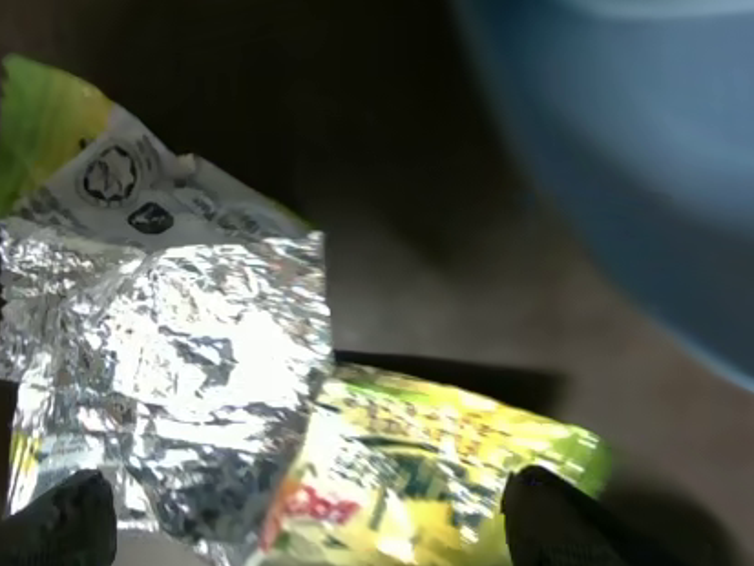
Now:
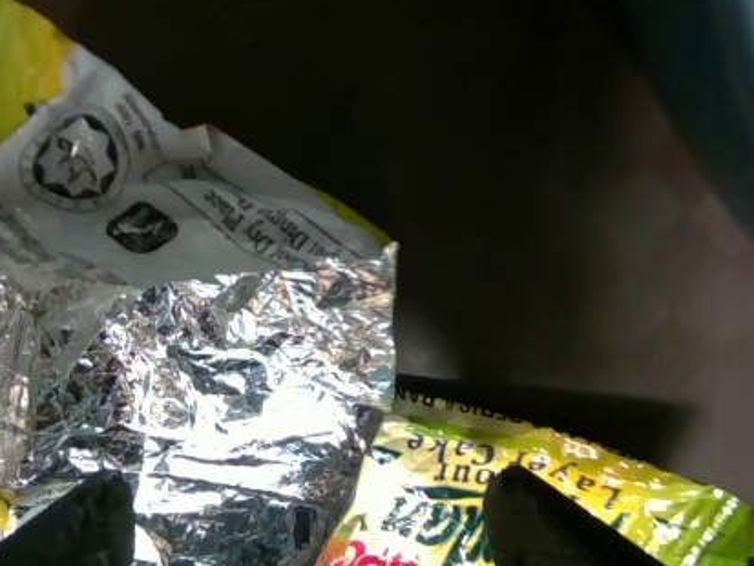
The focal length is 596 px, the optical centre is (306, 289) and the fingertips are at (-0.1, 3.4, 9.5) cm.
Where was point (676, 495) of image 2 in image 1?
[553, 437]
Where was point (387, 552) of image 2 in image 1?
[334, 494]
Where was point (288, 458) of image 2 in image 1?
[252, 420]
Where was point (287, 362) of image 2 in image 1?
[249, 332]
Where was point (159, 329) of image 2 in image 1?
[152, 308]
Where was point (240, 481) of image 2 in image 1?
[213, 441]
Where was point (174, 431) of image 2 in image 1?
[160, 398]
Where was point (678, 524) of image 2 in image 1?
[556, 460]
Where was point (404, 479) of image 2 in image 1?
[344, 431]
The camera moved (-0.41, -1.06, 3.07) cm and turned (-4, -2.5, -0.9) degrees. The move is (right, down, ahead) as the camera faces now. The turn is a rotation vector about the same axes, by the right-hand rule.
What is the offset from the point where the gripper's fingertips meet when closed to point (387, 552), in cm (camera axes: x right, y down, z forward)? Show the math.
Same point in image 1: (334, 494)
Lens distortion: small
With the camera's turn undone = (334, 494) rotated by (4, 2.5, 0.9) degrees = (356, 450)
Shift in y = 450 − 552 = -102 px
Pixels from centre = 450 − 289 = 161 px
Depth = (focal length × move down − pixels from centre × move ahead) ÷ shift = (596 × (-1.06) − 161 × 3.07) ÷ (-102) = (-631.76 − 494.27) ÷ (-102) = -1126.03 ÷ (-102) = 11.0 cm
Right of the camera = (x − centre x) × depth ÷ focal length = (387 − 306) × 11.0 ÷ 596 = 1.5 cm
Down from the camera = (y − centre y) × depth ÷ focal length = (552 − 289) × 11.0 ÷ 596 = 4.9 cm
Offset = (right, down, depth) − fingertips = (1.5, 4.9, 11.0) − (-0.1, 3.4, 9.5) = (1.6, 1.5, 1.5) cm
Between the fingers? no
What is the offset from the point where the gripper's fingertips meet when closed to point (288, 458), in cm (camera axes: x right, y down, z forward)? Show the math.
Same point in image 1: (252, 420)
Lens distortion: small
With the camera's turn undone = (252, 420) rotated by (4, 2.5, 0.9) degrees = (277, 376)
Shift in y = 376 − 458 = -82 px
Pixels from centre = 376 − 289 = 87 px
Depth = (focal length × move down − pixels from centre × move ahead) ÷ shift = (596 × (-1.06) − 87 × 3.07) ÷ (-82) = (-631.76 − 267.09) ÷ (-82) = -898.85 ÷ (-82) = 11.0 cm
Right of the camera = (x − centre x) × depth ÷ focal length = (288 − 306) × 11.0 ÷ 596 = -0.3 cm
Down from the camera = (y − centre y) × depth ÷ focal length = (458 − 289) × 11.0 ÷ 596 = 3.1 cm
Offset = (right, down, depth) − fingertips = (-0.3, 3.1, 11.0) − (-0.1, 3.4, 9.5) = (-0.2, -0.3, 1.5) cm
Between the fingers? maybe
